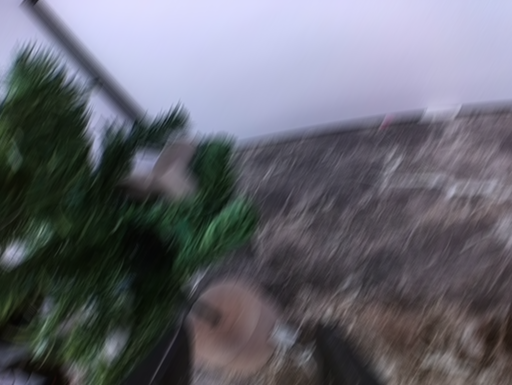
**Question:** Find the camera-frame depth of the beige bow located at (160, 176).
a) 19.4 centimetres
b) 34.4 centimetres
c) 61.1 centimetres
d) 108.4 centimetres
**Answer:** a)

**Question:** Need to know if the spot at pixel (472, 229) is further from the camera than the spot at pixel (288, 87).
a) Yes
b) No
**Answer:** b)

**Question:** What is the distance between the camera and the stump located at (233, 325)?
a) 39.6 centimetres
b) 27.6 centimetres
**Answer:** b)

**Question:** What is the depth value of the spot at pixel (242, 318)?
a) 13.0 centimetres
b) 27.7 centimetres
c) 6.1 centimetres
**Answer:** b)

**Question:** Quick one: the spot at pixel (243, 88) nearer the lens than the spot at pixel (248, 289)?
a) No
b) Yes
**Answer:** a)

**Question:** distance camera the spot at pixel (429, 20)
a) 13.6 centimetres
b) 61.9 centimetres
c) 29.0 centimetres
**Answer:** c)

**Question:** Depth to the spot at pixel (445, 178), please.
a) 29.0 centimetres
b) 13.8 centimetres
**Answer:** a)

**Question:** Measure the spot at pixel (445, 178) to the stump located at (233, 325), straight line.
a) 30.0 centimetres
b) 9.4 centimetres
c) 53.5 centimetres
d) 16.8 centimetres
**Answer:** a)

